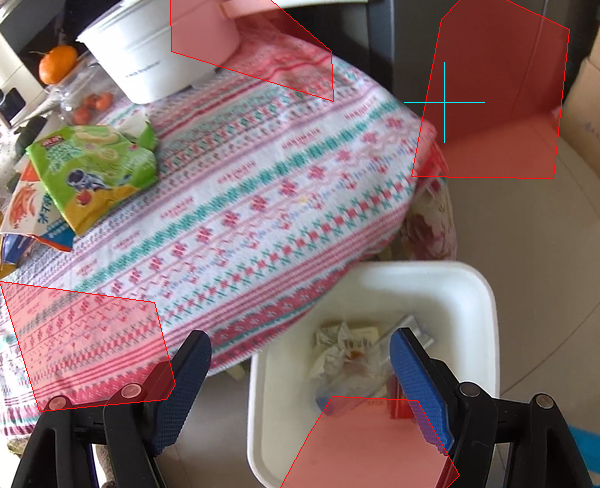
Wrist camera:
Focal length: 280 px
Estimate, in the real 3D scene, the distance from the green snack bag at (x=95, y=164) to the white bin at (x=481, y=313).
17.2 inches

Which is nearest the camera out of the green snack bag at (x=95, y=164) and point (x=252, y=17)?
The green snack bag at (x=95, y=164)

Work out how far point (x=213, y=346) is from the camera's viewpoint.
8.8 inches

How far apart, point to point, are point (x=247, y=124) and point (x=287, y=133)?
2.2 inches

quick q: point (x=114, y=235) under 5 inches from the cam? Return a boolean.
False

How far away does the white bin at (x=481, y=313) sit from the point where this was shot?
8.9 inches

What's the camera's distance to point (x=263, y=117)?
11.7 inches

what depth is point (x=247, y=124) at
11.7 inches

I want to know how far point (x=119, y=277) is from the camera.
9.9 inches

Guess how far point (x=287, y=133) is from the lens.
10.8 inches

